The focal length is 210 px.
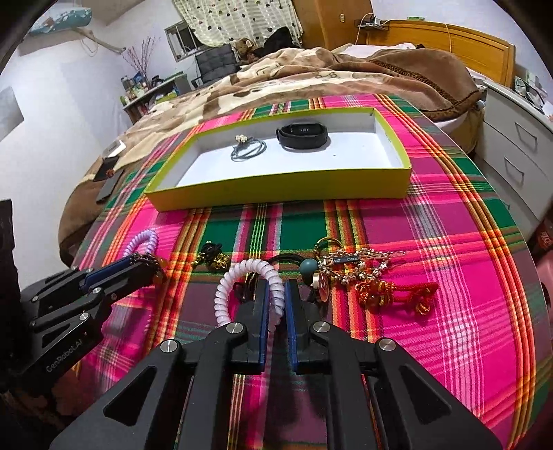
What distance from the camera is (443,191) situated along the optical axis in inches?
6.20

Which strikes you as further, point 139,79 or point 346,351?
point 139,79

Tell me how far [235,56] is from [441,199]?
261.6 cm

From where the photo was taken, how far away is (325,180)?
6.57 inches

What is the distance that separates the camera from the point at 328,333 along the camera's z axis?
0.247 ft

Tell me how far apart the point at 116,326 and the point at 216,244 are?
5.23 inches

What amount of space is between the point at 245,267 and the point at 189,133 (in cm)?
42.1

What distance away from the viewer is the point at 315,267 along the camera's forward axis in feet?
0.447

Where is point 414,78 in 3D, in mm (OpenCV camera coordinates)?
(530, -585, 516)

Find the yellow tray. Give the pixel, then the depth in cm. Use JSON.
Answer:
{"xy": [276, 190], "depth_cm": 18.6}

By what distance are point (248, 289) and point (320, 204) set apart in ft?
0.316

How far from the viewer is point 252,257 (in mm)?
166

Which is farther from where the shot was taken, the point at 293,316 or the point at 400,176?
the point at 400,176

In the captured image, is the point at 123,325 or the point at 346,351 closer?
the point at 346,351

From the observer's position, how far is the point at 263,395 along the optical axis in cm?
9.8

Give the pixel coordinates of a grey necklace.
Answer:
(248, 151)

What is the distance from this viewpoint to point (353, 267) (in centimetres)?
13.8

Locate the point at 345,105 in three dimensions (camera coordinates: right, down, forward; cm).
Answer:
(13.1, -23.8, 33.3)

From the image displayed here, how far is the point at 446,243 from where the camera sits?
127 mm
